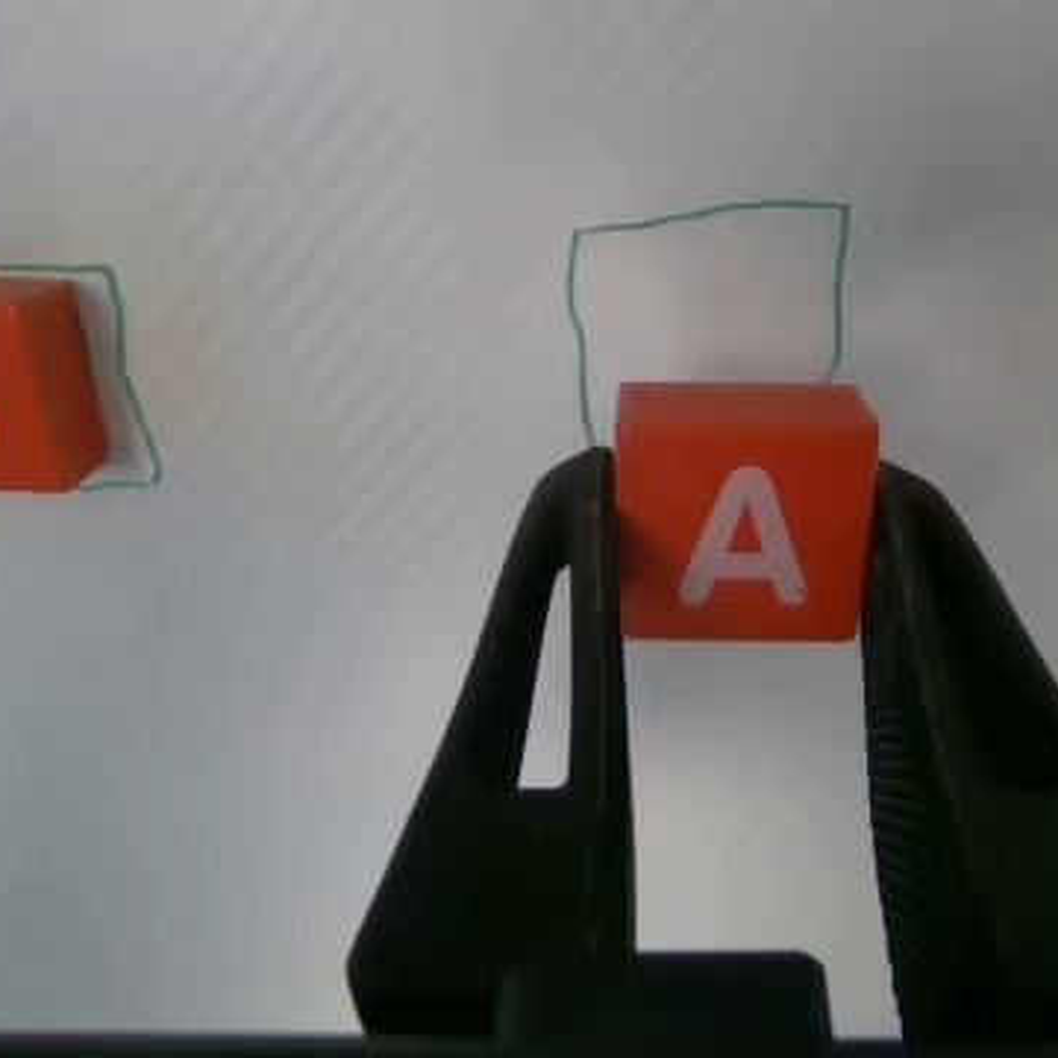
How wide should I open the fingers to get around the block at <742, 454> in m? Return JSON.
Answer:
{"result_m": 0.029}
